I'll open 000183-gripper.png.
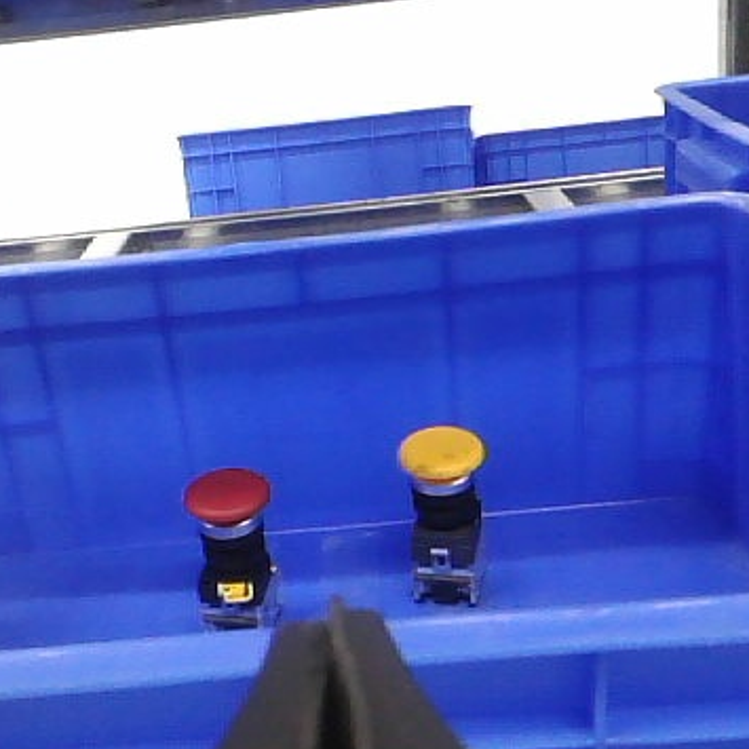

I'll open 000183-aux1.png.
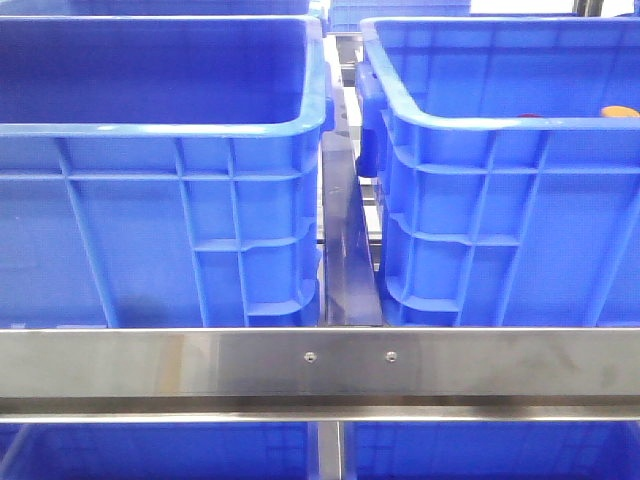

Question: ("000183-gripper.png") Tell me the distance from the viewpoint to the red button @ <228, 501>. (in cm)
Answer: 45.8

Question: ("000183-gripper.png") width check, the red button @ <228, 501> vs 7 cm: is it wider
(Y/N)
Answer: N

